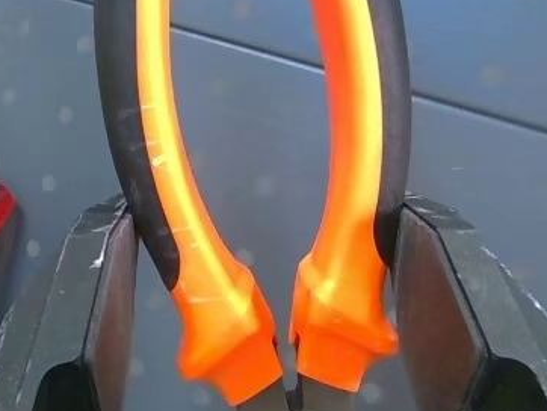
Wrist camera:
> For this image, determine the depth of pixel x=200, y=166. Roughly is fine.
0.18 m
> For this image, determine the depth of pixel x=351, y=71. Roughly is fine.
0.12 m
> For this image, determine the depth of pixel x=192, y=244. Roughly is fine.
0.12 m
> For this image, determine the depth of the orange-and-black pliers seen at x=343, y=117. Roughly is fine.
0.12 m
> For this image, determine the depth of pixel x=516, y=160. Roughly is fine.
0.16 m
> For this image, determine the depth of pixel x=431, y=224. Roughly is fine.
0.12 m
